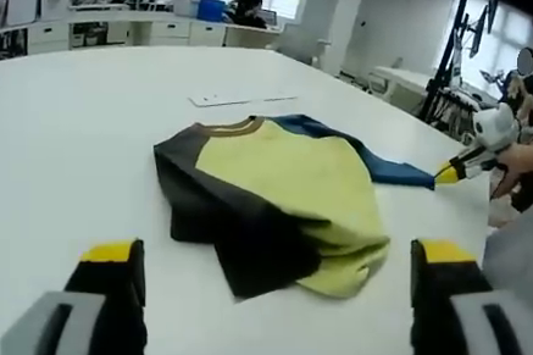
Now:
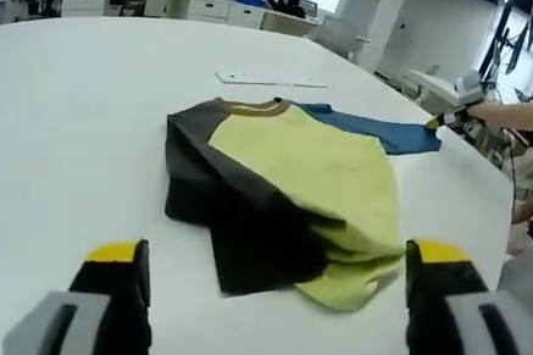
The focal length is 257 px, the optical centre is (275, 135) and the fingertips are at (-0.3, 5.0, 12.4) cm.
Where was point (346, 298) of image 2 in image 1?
[342, 286]
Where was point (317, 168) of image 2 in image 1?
[298, 177]
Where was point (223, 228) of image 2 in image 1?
[225, 243]
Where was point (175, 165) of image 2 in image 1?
[172, 193]
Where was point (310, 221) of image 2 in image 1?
[300, 225]
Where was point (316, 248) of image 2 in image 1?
[309, 247]
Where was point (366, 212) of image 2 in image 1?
[348, 210]
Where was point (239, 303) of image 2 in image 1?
[250, 305]
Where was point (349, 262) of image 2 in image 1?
[339, 255]
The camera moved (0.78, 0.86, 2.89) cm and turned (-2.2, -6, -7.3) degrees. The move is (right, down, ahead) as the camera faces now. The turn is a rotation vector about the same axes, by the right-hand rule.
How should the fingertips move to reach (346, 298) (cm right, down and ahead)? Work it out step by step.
In image 1: (342, 286)
Lens distortion: large, but it mostly cancels out here
Without the rotation = (342, 286) rotated by (2.2, 6, 7.3) degrees = (350, 286)
Shift in y = 286 − 298 = -12 px
Pixels from centre = 286 − 135 = 151 px
Depth = (focal length × move down − pixels from centre × move ahead) / shift = (257 × 0.86 − 151 × 2.89) / (-12) = (221.02 − 436.39) / (-12) = -215.37 / (-12) = 17.9 cm
Right of the camera ≈ 6.1 cm
Down from the camera ≈ 13.7 cm
Offset = (right, down, depth) − fingertips = (6.1, 13.7, 17.9) − (-0.3, 5.0, 12.4) = (6.4, 8.7, 5.5) cm
Would closing now pinch that exact spot? no
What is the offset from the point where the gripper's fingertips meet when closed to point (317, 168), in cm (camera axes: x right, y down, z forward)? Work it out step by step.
In image 1: (298, 177)
Lens distortion: small
Without the rotation = (298, 177) rotated by (2.2, 6, 7.3) degrees = (320, 172)
Shift in y = 172 − 168 = 4 px, too small to triangulate
Depth by eye ≈ 31.6 cm
Right of the camera ≈ 5.3 cm
Down from the camera ≈ 4.2 cm
Offset = (right, down, depth) − fingertips = (5.3, 4.2, 31.6) − (-0.3, 5.0, 12.4) = (5.6, -0.8, 19.2) cm
Would closing now pinch that exact spot? no
